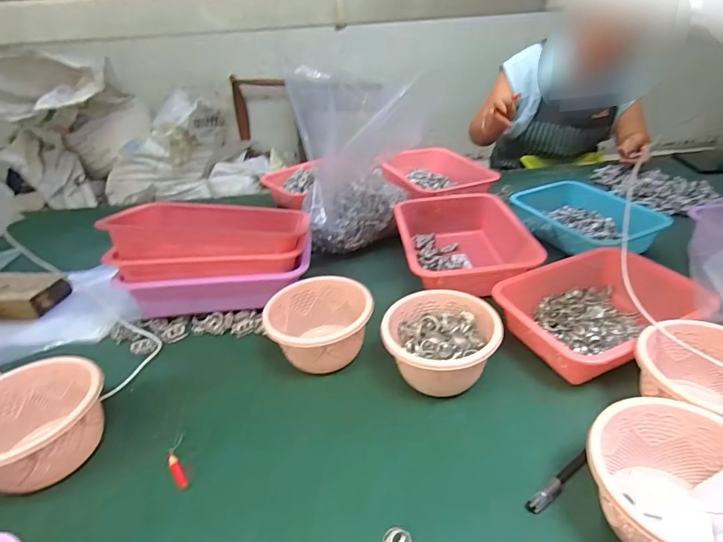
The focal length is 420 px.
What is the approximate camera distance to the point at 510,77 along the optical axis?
125.0 centimetres

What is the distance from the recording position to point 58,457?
0.48 m

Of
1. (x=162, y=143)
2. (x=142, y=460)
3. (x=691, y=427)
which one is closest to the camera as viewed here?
(x=691, y=427)

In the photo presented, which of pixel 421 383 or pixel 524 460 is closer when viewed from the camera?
pixel 524 460

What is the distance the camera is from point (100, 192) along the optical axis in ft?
6.71

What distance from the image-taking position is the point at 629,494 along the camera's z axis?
1.301 feet

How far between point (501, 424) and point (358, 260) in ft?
1.54

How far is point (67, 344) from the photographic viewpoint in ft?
2.30

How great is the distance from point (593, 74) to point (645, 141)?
0.24m

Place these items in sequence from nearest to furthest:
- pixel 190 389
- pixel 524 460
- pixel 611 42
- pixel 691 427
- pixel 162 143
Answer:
pixel 691 427, pixel 524 460, pixel 190 389, pixel 611 42, pixel 162 143

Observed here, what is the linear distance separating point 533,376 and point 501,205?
39.6 cm

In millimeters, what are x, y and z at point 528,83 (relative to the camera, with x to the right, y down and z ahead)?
(517, -576, 1238)

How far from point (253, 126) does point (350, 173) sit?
4.844ft

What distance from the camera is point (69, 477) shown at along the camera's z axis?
50.3cm

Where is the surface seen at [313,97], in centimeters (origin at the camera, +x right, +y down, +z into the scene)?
(-9.3, -34.6, 83.9)

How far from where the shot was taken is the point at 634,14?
37.62 inches

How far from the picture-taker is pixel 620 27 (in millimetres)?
992

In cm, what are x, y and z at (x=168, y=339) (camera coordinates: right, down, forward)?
(-30.5, 10.9, 70.0)

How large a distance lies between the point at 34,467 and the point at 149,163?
5.574 ft

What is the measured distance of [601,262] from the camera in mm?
656

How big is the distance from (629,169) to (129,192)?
1913 millimetres

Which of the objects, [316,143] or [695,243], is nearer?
[695,243]

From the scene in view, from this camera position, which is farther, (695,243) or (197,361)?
(197,361)
